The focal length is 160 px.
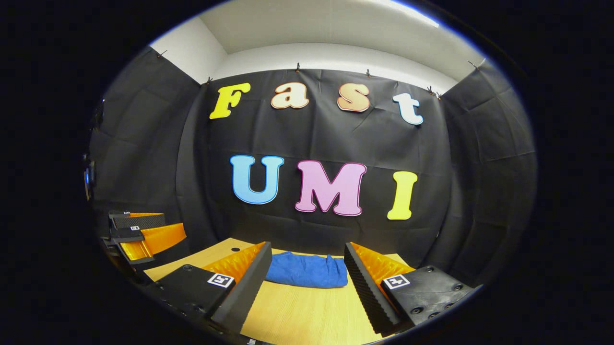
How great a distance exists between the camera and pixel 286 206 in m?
0.80

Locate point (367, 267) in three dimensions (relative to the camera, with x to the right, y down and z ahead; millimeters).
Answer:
(44, 77, 89)

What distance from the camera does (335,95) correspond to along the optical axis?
0.72m

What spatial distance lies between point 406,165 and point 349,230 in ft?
1.64

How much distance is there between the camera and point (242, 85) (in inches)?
30.05

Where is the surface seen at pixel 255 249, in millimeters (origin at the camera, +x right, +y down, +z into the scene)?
(-49, 78, 122)

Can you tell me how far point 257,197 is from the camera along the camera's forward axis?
80.8 centimetres

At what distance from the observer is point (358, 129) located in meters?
0.72

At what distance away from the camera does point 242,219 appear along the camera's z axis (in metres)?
0.85

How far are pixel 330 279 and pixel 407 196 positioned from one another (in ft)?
2.00

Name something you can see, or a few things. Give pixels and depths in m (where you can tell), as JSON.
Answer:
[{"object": "blue garment", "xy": [307, 271], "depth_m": 0.589}, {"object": "wooden table", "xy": [301, 311]}]

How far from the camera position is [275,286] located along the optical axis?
0.45 metres

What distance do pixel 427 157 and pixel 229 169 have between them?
1169mm

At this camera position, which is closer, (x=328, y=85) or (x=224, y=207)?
(x=328, y=85)

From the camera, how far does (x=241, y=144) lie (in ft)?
2.63

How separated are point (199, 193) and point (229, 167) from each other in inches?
12.18
